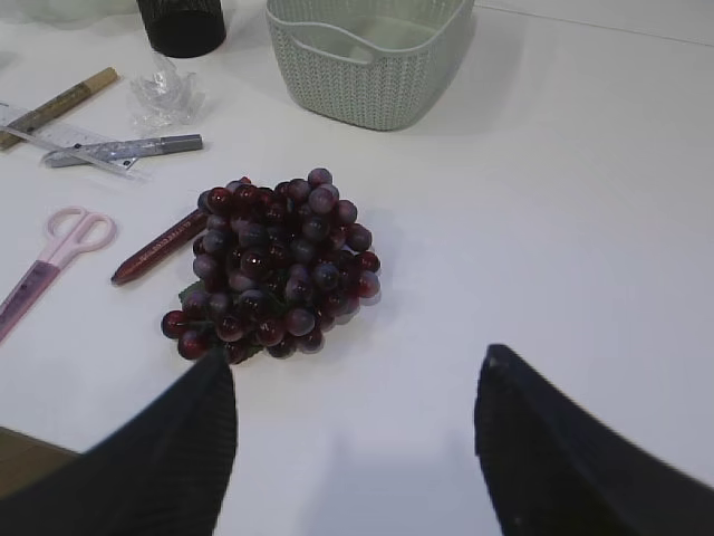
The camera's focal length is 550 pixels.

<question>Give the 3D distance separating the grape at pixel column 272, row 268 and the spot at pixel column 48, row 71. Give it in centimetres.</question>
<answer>37.2</answer>
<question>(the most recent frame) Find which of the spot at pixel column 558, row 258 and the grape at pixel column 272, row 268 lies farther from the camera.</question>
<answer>spot at pixel column 558, row 258</answer>
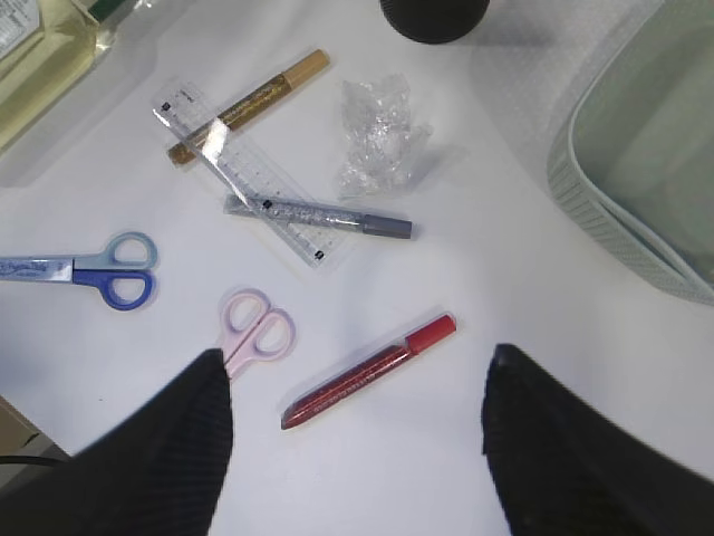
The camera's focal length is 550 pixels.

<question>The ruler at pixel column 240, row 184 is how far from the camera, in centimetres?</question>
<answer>38.3</answer>
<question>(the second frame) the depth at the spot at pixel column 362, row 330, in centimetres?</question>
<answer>37.0</answer>
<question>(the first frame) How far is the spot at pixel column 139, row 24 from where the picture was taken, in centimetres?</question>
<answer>59.7</answer>
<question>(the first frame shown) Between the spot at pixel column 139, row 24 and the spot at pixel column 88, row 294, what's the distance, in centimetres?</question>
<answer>34.9</answer>
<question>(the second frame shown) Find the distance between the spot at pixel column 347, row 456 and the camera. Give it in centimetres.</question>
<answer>36.0</answer>
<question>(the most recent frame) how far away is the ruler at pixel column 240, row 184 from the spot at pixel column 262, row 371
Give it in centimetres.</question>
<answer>12.9</answer>
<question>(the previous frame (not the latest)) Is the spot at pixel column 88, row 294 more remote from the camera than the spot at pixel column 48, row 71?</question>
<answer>Nope.</answer>
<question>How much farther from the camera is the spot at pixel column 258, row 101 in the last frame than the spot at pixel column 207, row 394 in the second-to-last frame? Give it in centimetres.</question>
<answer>28.9</answer>
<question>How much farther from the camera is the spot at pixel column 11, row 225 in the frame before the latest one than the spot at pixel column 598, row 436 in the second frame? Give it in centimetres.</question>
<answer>34.1</answer>
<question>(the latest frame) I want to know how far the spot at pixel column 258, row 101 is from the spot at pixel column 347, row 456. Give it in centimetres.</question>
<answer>24.9</answer>
